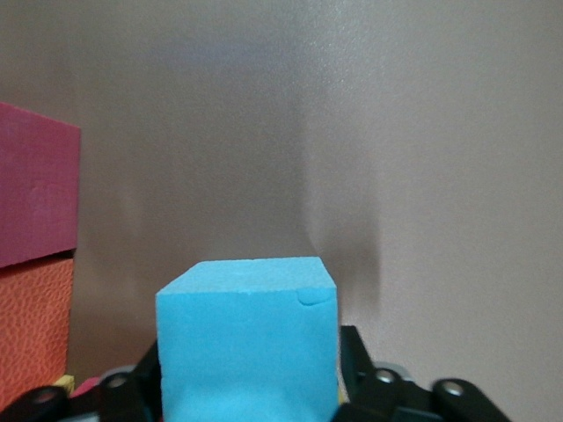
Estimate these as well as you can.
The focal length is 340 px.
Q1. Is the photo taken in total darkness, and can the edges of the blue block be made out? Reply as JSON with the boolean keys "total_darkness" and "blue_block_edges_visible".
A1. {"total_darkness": false, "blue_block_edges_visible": true}

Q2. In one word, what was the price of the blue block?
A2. Unknown

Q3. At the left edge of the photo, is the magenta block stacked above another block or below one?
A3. Above another block

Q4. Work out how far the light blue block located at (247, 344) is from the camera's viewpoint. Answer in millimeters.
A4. 105 mm or so.

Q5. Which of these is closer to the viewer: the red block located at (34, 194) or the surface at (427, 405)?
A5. the surface at (427, 405)

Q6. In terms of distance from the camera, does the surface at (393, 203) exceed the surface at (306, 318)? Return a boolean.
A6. True

